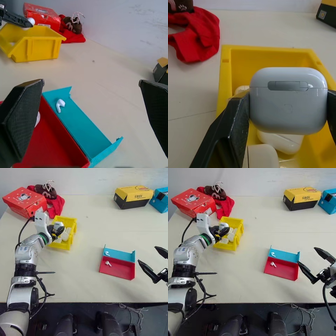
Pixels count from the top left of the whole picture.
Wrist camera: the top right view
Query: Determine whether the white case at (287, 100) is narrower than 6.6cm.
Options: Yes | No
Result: Yes
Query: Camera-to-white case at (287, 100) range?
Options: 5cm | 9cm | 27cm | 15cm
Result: 9cm
